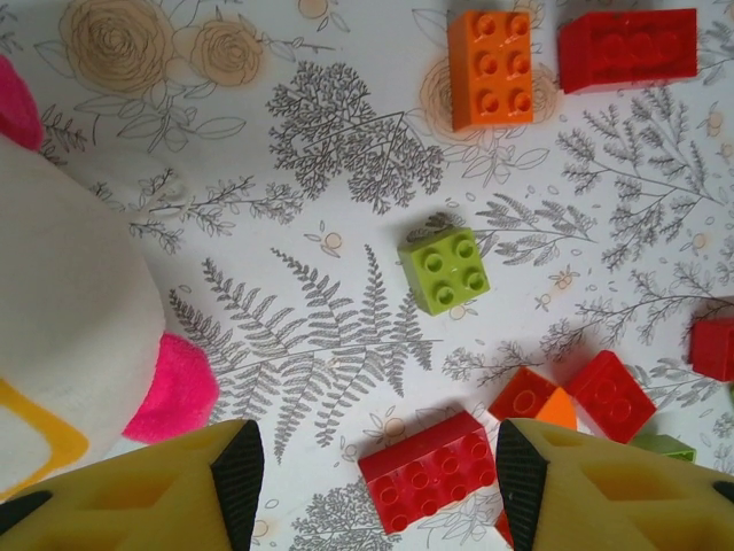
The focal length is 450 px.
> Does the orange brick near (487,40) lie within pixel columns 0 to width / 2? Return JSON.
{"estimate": "no"}
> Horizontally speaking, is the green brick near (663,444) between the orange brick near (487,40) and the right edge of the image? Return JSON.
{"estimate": "yes"}
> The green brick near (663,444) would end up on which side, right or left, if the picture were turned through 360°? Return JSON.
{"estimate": "right"}
